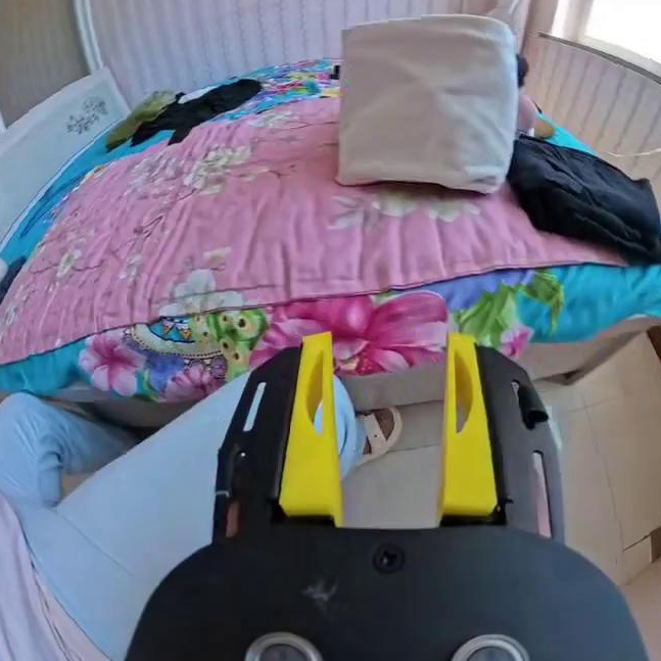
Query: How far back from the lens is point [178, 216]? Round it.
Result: roughly 55 cm
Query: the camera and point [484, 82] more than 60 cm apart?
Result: no
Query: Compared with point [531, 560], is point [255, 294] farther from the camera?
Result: yes
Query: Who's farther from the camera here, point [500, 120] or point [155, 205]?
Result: point [155, 205]
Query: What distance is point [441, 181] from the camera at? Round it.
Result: roughly 40 cm
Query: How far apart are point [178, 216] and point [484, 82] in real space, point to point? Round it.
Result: roughly 62 cm
